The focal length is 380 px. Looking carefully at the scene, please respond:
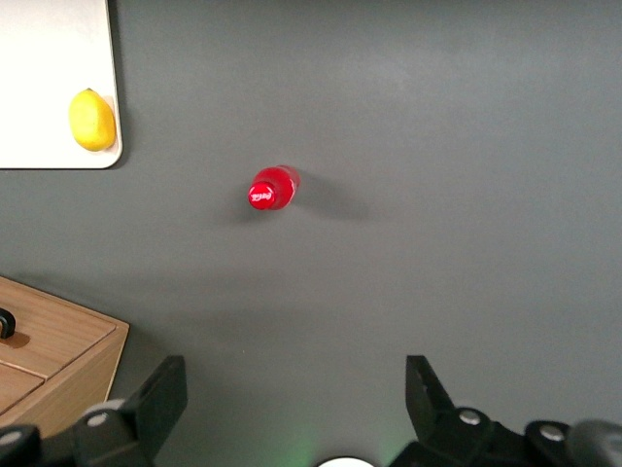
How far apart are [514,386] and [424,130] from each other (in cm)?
45.5

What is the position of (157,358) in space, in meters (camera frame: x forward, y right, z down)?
(0.629, -0.266, 0.210)

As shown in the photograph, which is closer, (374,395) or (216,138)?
(216,138)

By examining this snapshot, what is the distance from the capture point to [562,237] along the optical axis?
1.884 feet

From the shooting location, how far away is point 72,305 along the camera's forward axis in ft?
1.978

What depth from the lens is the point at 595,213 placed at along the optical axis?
1.854 feet

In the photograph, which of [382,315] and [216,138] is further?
[382,315]

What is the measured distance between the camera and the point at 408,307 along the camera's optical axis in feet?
1.975

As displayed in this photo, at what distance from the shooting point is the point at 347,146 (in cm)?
55.0

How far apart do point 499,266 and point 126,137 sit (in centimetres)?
60.1

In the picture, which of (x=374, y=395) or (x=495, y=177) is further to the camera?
(x=374, y=395)

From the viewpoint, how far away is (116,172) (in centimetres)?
56.3

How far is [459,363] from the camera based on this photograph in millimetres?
621

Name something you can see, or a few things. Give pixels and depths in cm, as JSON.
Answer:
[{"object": "cabinet", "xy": [52, 361], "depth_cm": 47.8}]

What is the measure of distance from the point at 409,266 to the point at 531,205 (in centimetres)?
20.4

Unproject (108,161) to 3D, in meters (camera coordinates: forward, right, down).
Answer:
(0.555, -0.309, -0.109)

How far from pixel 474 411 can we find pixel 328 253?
0.490 meters

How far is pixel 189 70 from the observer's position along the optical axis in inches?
20.93
